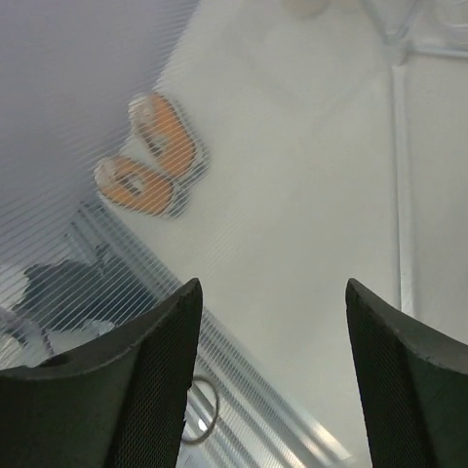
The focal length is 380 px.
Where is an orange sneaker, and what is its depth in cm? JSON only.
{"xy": [128, 182], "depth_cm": 59.3}
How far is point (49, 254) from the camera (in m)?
0.80
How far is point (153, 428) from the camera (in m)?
0.09
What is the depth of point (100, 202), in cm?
76.4
